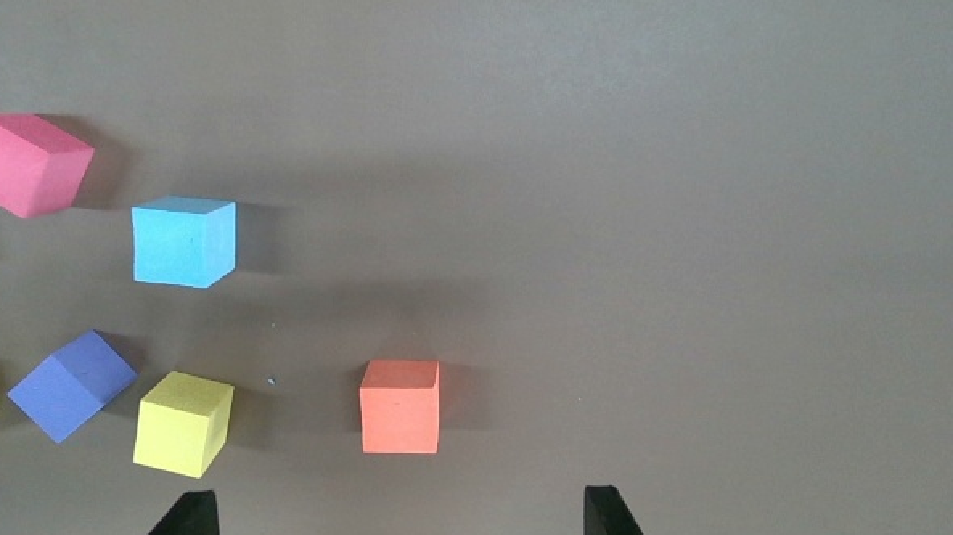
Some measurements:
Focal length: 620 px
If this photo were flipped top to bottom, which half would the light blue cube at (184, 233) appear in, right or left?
left
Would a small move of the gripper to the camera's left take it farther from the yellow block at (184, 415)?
no
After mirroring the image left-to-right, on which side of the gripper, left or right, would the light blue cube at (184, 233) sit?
right
